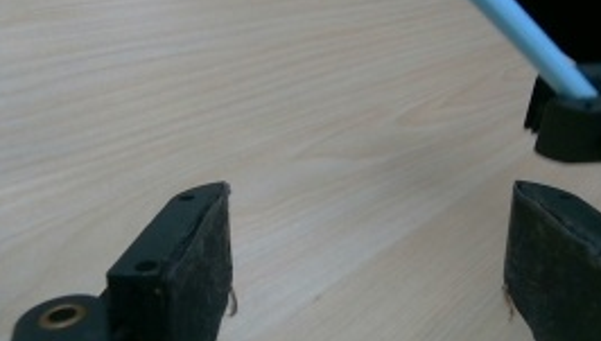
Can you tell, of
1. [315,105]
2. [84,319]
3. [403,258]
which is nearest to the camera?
[84,319]

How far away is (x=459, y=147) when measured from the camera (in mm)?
324

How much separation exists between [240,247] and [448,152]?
0.163 meters

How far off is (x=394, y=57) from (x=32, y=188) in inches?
10.52

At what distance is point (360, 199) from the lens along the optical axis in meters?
0.262

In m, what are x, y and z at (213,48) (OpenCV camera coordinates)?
(-0.055, -0.078, 0.320)

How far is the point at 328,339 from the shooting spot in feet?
0.656

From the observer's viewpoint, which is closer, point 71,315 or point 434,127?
point 71,315

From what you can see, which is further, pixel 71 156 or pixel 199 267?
pixel 71 156

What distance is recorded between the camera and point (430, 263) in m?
0.245

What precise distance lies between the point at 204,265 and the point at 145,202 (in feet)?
0.488

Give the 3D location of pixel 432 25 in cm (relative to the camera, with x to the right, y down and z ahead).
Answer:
(12.1, -13.2, 44.4)

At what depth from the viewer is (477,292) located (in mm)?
240

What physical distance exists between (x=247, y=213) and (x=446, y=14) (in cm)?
33.9

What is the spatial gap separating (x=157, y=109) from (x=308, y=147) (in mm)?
84

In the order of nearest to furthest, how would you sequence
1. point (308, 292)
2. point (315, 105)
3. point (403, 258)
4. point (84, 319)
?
point (84, 319), point (308, 292), point (403, 258), point (315, 105)

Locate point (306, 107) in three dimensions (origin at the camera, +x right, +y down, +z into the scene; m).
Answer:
(0.004, -0.039, 0.303)

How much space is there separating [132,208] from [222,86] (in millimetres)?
105

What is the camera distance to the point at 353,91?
1.089 ft

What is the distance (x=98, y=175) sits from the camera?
0.742ft

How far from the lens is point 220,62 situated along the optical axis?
31.2cm

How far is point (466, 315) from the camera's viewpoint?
0.227m

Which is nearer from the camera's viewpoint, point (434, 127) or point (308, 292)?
point (308, 292)
